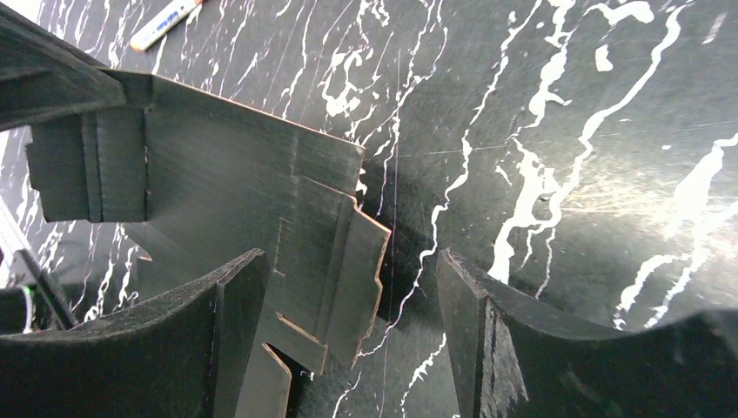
How far in the gripper's pointing direction does the white marker @ (x=164, y=19) lie beyond the fingertips in centimeters? Just the number. 26.6
Left or right: which way must the jaws travel to line up with the white marker @ (x=164, y=19)? left
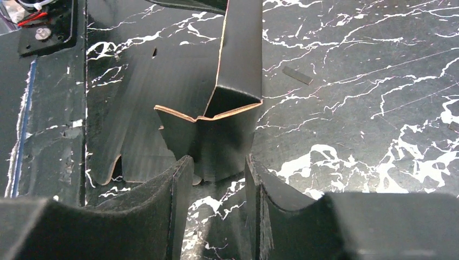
How far in the gripper's pointing direction does the small scrap @ (x=292, y=72) lie beyond the fingertips in centimeters? Just the number. 10.8
Left or right: which way must the jaws travel to line up with the small scrap @ (x=292, y=72)? right
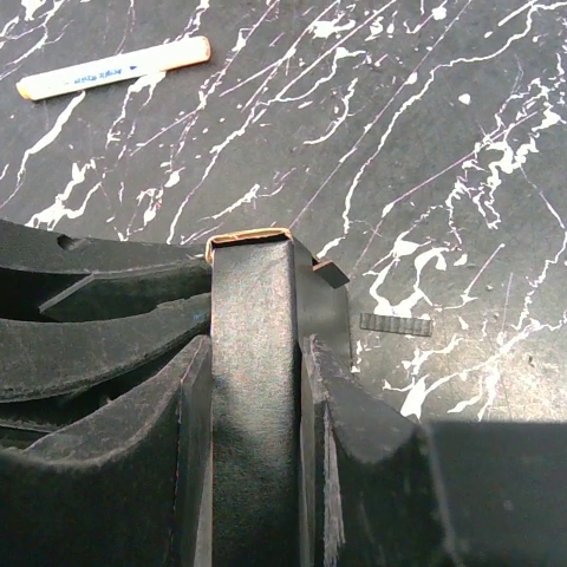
How far in the gripper's pointing direction does the white stick @ (x=187, y=52) lie beyond the fingertips in centimeters? Just the number. 19.2
Left or right: which way must the jaws travel to line up with the white stick @ (x=187, y=52)? left
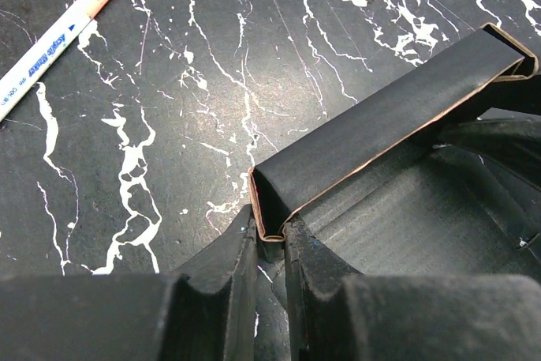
How far in the gripper's pointing direction does the white stick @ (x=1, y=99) lie beyond the fingertips in centimeters? Just the number. 7.3
Left or right: which way must the jaws travel to line up with the white stick? left
